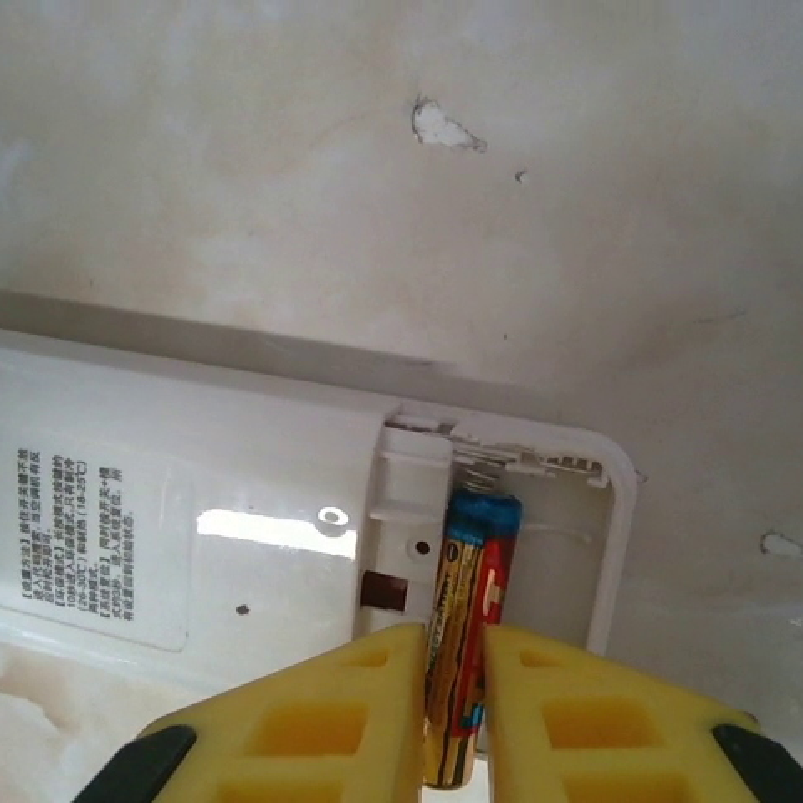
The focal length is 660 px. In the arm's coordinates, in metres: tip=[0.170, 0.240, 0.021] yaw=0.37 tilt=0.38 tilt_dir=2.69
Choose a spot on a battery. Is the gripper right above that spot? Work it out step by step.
Battery: at (469, 586)
Going straight down, the gripper lands at: (457, 656)
Error right in the picture ≈ 0.002 m
Error up in the picture ≈ 0.011 m
Picture right, in the arm's axes = (cos(yaw), sin(yaw)) = (cos(0.37), sin(0.37)) = (0.932, 0.362)
Picture up, in the arm's axes = (-sin(yaw), cos(yaw)) = (-0.362, 0.932)
Move = error right × picture right + error up × picture up = 0.002 × (0.932, 0.362) + 0.011 × (-0.362, 0.932) = (-0.002, 0.011) m
New position = tip + move = (0.170, 0.240) + (-0.002, 0.011) = (0.168, 0.251) m
Distance to move = √((-0.002)² + 0.011²) = 0.011 m
Lined up (within 0.02 m)? 0.011 < 0.02, so yes
